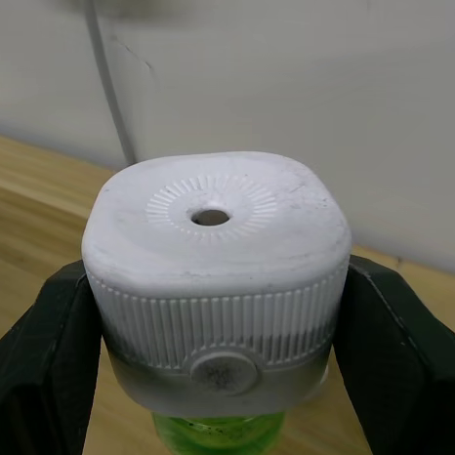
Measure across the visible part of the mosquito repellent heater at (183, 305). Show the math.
Real span: about 4.9 cm
Edge pixels: (97, 305), (339, 305)
Span in pixels = 339 - 97 = 242 px
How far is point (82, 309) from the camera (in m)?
0.077
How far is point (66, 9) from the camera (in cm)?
23.3
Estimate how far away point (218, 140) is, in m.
0.255
